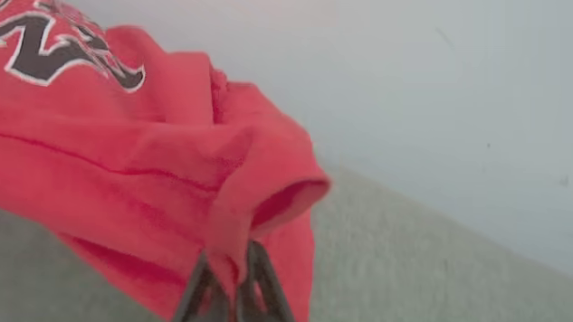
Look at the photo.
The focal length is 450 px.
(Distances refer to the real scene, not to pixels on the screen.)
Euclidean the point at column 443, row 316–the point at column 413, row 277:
23 millimetres.
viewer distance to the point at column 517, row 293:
259 millimetres.
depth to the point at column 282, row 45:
369 millimetres.
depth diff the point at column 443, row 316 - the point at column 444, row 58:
-118 millimetres.
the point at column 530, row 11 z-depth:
313 millimetres.
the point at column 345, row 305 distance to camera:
212 millimetres.
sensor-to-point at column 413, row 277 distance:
239 millimetres.
